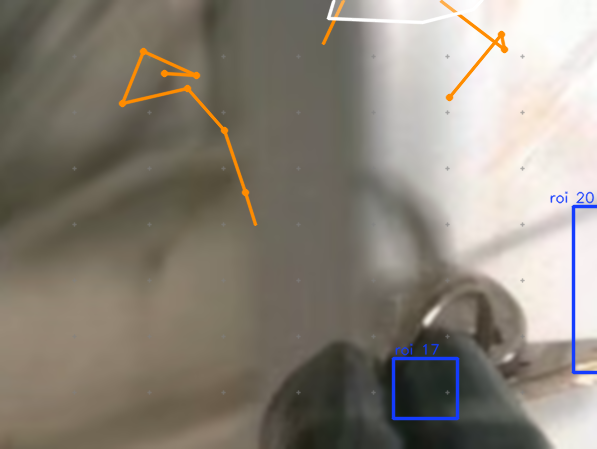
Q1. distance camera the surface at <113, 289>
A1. 0.971 metres.

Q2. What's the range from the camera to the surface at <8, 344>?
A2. 0.918 metres.

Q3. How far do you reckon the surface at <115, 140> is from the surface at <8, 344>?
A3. 0.230 metres.

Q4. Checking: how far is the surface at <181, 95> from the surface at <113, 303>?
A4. 0.228 metres.

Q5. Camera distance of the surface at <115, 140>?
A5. 0.938 metres.

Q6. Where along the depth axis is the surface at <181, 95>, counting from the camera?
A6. 0.968 metres.

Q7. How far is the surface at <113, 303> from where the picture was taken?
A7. 0.974 metres.

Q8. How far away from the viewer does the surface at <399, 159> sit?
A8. 0.111 metres.

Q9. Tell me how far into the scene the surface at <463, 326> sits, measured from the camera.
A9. 0.108 metres.

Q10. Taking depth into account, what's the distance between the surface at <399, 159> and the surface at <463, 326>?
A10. 0.021 metres.

